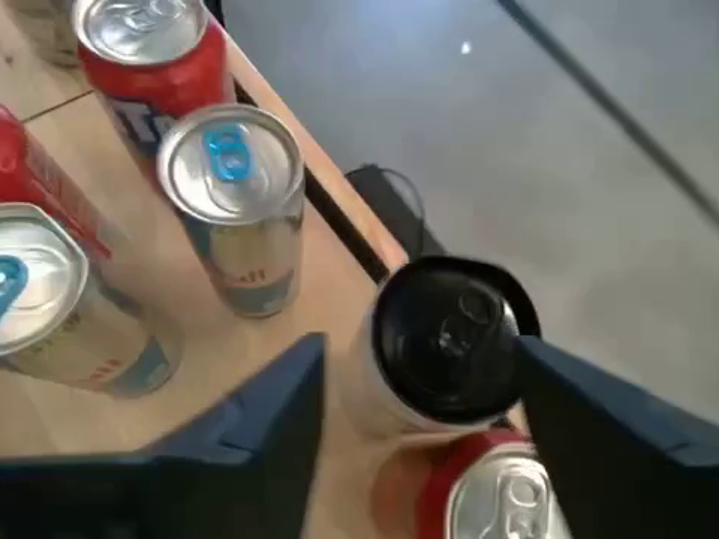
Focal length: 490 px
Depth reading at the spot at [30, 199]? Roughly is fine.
I'd estimate 0.22 m.
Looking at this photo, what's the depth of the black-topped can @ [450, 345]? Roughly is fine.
Looks like 0.15 m.
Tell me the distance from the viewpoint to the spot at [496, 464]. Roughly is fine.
Its depth is about 0.16 m.
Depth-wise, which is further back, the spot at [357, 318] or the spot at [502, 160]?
Probably the spot at [502, 160].
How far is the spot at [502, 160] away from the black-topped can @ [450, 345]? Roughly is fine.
My estimate is 1.38 m.
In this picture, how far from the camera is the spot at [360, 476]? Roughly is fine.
0.27 m from the camera.
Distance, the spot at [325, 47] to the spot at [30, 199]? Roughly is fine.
approx 1.46 m
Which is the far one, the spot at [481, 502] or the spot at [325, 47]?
That's the spot at [325, 47].
